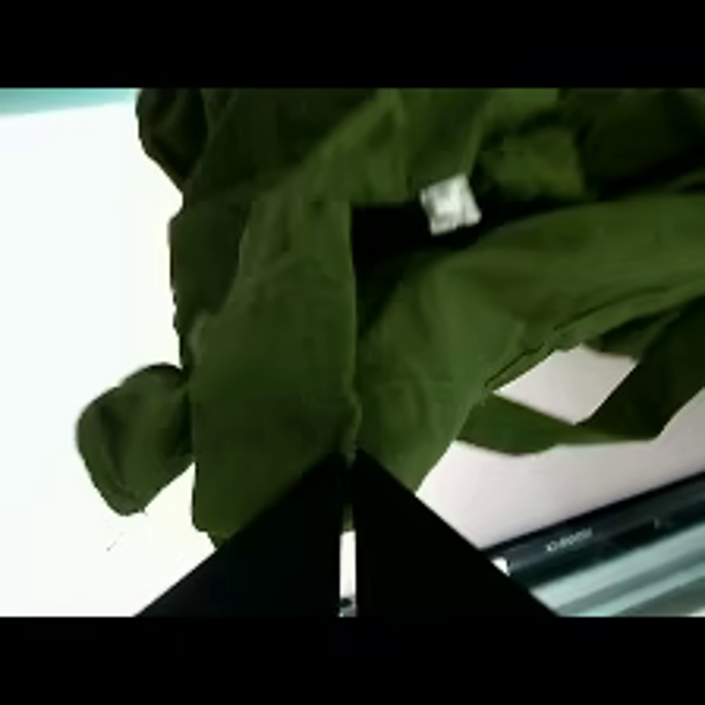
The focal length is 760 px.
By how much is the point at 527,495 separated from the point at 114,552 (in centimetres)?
19.5

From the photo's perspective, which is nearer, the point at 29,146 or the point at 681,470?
the point at 29,146

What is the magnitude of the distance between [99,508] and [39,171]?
0.439 ft

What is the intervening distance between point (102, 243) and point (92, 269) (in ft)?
0.035

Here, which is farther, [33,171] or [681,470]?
[681,470]

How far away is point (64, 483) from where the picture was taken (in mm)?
298

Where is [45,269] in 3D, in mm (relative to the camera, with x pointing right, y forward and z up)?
(-109, 289, 37)

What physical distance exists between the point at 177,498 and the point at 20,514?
0.061 metres

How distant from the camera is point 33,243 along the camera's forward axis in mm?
288

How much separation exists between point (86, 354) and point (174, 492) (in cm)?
6.7

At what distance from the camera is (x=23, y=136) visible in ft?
0.928

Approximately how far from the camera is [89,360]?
0.297 metres

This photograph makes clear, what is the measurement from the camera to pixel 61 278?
0.291 meters

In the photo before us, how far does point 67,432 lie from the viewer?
0.297m

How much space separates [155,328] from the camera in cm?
30.3

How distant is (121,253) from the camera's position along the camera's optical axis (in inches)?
11.70

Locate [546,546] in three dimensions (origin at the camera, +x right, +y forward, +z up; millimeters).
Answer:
(108, 376, -90)

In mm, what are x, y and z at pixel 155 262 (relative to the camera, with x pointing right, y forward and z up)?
(-69, 301, 41)

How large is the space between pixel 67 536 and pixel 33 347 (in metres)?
0.076

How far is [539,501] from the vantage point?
373 millimetres
